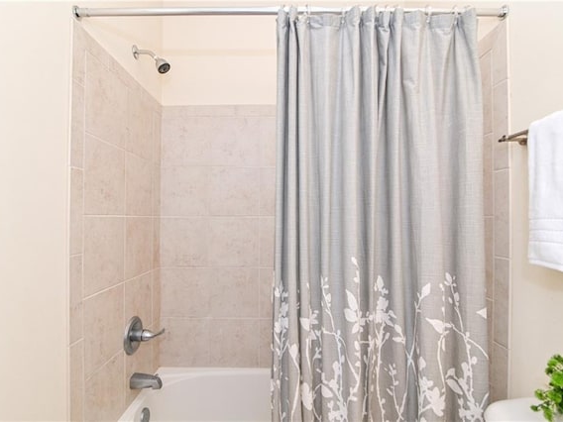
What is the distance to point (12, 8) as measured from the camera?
0.72 metres

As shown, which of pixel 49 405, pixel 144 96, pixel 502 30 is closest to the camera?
pixel 49 405

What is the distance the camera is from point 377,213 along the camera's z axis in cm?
97

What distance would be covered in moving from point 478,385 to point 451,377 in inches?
2.8

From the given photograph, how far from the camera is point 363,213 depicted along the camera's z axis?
3.16ft

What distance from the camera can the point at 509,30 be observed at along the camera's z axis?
1.00 metres

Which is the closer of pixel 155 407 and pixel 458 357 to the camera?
pixel 458 357

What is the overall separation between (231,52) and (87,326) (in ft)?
5.09

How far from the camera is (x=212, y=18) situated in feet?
5.63

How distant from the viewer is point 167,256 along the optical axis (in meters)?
1.69

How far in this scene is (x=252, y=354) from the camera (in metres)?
1.69

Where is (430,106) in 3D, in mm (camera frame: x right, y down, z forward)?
(465, -327, 941)

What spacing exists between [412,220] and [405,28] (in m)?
0.61

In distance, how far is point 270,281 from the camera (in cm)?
169

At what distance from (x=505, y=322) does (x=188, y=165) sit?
1.58 meters

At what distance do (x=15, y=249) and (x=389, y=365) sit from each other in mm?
1116

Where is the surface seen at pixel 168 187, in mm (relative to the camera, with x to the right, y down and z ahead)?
(-650, -134, 1691)

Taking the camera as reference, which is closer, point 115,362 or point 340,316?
point 340,316

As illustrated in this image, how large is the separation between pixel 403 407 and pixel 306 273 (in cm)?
52

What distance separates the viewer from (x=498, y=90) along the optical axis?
106cm

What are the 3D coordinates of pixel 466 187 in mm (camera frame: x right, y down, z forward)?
(570, -72, 933)

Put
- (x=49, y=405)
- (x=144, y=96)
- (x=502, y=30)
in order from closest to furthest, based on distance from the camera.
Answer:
(x=49, y=405) < (x=502, y=30) < (x=144, y=96)

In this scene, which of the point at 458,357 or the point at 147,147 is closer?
the point at 458,357
